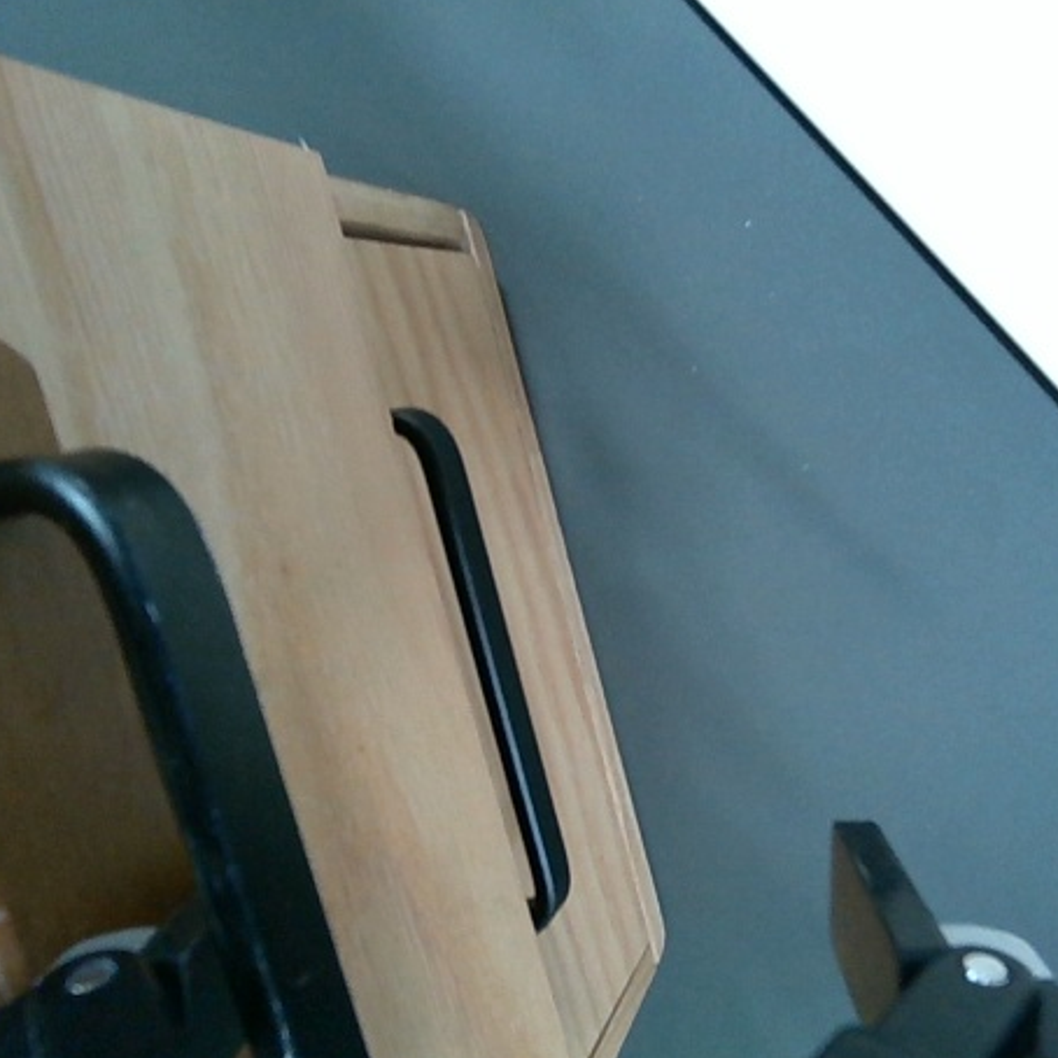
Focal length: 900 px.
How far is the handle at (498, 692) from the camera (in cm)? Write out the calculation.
Physical size ≈ 15.8 cm
Opposite edges: (419, 408), (558, 906)
Apparent size = √((558 - 419)² + (906 - 408)²) = 517 px
Depth = focal length · physical size / apparent size = 900 · 15.8 / 517 = 27.5 cm
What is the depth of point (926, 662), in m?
0.355
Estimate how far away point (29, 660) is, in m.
0.132
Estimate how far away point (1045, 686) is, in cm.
34.0
